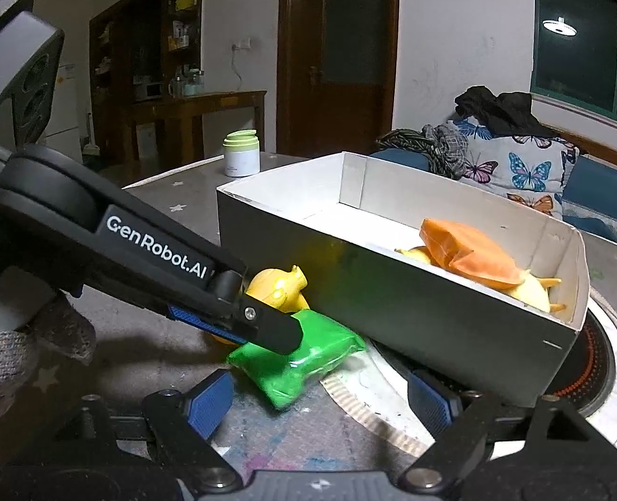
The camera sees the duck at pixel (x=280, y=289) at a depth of nine inches.
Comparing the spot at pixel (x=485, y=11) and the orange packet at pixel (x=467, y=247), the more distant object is the spot at pixel (x=485, y=11).
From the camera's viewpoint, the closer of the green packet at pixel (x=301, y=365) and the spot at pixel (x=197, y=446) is the spot at pixel (x=197, y=446).
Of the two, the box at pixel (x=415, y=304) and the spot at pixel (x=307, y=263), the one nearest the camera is the box at pixel (x=415, y=304).
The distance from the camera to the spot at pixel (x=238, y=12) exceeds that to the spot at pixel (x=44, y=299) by eighty-five inches.
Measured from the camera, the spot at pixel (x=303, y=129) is one hundred one inches away.
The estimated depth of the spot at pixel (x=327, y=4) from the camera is eighty-three inches.
